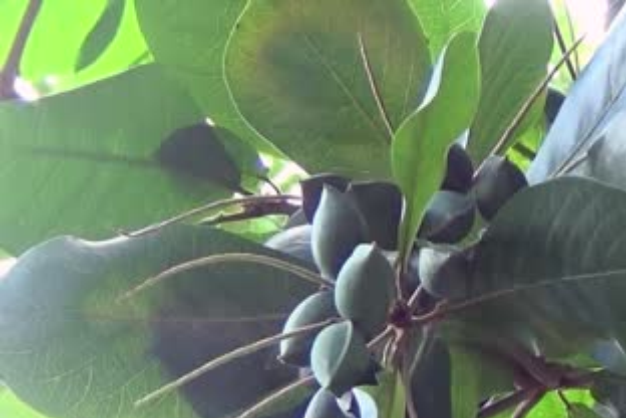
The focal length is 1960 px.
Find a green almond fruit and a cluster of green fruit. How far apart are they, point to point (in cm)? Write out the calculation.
Green almond fruit: at (366, 290), depth ≈ 101.1 cm
Cluster of green fruit: at (376, 282), depth ≈ 101.4 cm
Difference across the image ≈ 0.6 cm
Depth difference = 101.4 − 101.1 = 0.3 cm
Distance = √(difference across the image² + depth difference²) = √(0.6² + 0.3²) = 0.7 cm
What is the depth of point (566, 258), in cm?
106.0
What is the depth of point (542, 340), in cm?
112.3
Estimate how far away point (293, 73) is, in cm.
120.3
